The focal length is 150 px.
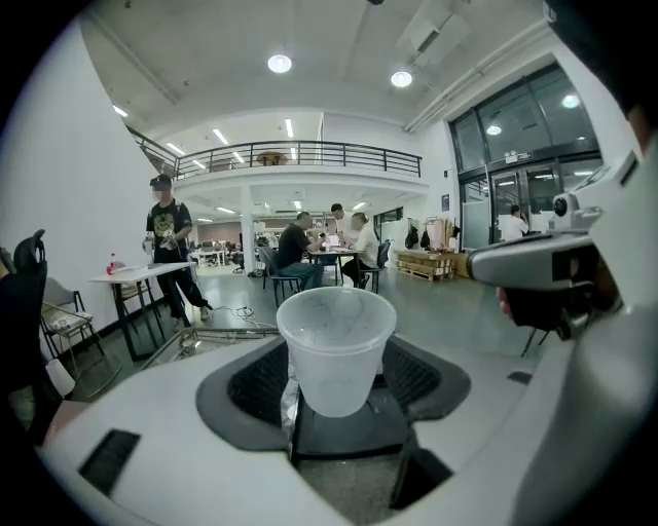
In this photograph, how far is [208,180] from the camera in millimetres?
2993

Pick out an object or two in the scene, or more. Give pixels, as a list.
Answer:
- translucent plastic cup (335, 344)

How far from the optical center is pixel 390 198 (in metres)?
4.98

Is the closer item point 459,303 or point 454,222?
point 459,303

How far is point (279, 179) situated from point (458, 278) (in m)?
4.71

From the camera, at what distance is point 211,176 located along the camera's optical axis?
116.80 inches

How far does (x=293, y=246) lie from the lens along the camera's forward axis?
1896mm

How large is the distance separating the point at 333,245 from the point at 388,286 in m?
1.29

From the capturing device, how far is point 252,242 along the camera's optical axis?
3.53 m

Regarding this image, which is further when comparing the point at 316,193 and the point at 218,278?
the point at 316,193

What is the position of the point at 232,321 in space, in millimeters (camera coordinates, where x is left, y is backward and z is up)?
(1131, -1531, -666)

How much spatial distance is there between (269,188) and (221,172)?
1.29 metres

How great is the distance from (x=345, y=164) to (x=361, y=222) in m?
2.66

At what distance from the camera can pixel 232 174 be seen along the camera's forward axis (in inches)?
120.60

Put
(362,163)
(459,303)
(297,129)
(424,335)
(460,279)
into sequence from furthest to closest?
(297,129), (362,163), (460,279), (459,303), (424,335)

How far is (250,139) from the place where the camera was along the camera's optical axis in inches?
187.31

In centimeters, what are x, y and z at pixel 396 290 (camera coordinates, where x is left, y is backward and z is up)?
(-109.8, -253.8, -47.5)

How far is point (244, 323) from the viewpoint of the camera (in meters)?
1.52
